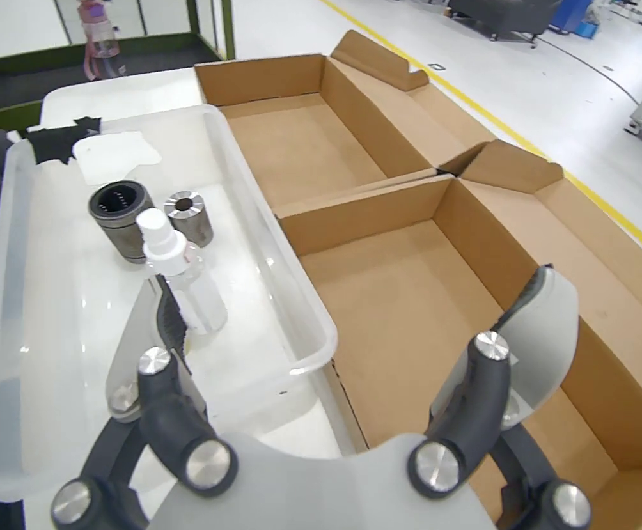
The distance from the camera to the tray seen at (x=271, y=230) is 24.2 cm.
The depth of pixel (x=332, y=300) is 32.1 cm.
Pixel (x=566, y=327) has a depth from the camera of 7.8 cm.
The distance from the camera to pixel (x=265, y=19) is 238.3 cm.
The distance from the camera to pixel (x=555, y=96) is 217.7 cm.
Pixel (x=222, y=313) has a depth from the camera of 29.0 cm.
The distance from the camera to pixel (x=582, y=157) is 167.9 cm.
